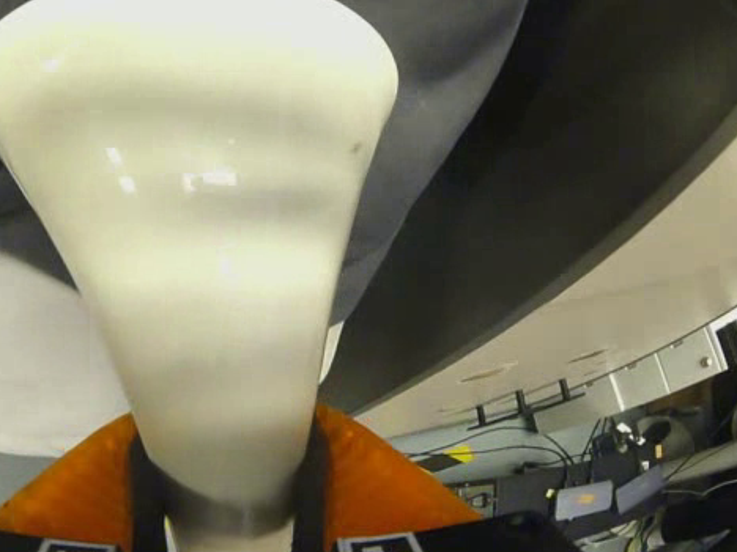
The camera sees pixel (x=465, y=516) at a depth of 4 in.
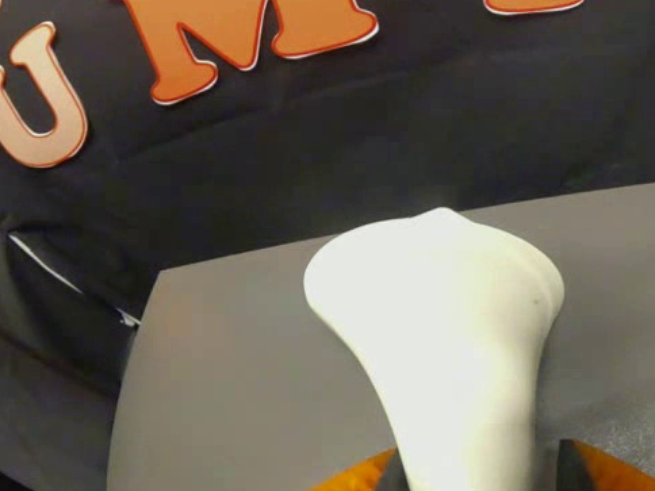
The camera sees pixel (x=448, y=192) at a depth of 33 in.
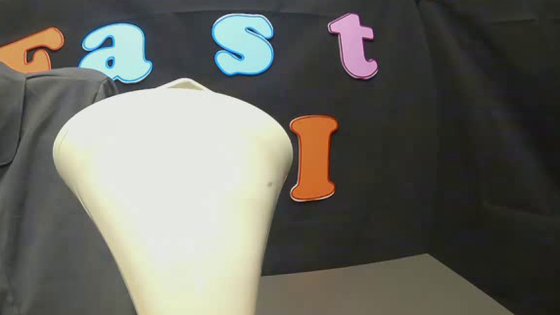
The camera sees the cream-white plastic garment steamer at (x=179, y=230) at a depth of 4 in.
